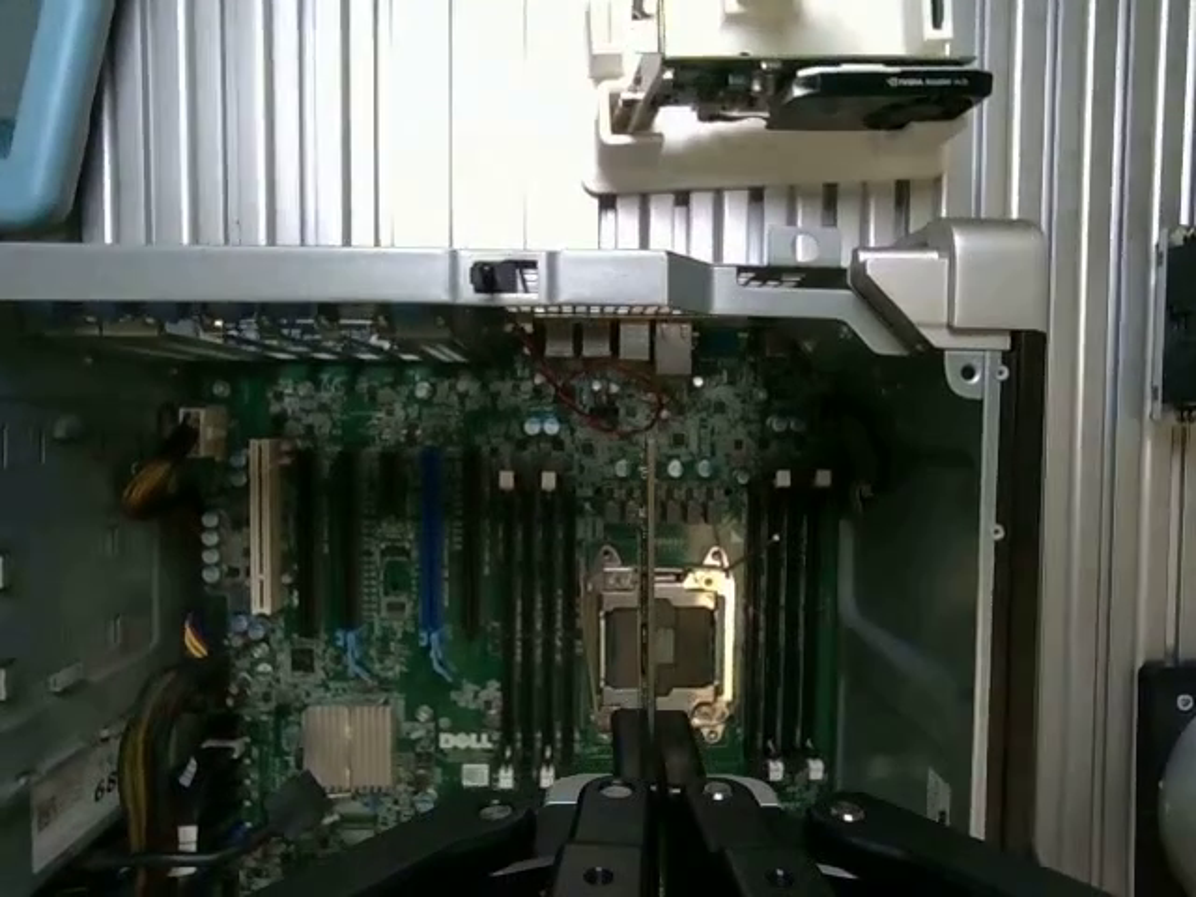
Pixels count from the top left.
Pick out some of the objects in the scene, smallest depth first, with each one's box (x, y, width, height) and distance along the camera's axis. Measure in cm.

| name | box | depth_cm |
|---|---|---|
| black plastic part | [256, 792, 278, 105] | 9.0 |
| black plastic part | [807, 792, 301, 105] | 9.1 |
| black plastic part | [469, 260, 67, 35] | 22.2 |
| black plastic part | [263, 772, 68, 69] | 31.9 |
| black plastic part | [292, 448, 31, 189] | 36.8 |
| black plastic part | [327, 450, 36, 180] | 37.1 |
| black plastic part | [376, 448, 33, 72] | 37.2 |
| black plastic part | [460, 447, 28, 194] | 37.3 |
| green motherboard | [204, 329, 637, 562] | 37.4 |
| white plastic holder | [583, 0, 383, 194] | 37.5 |
| black plastic part | [559, 488, 20, 280] | 37.7 |
| black plastic part | [499, 491, 24, 260] | 37.7 |
| black plastic part | [518, 482, 22, 299] | 37.8 |
| black plastic part | [1157, 230, 39, 189] | 38.2 |
| black plastic part | [1134, 662, 62, 235] | 40.3 |

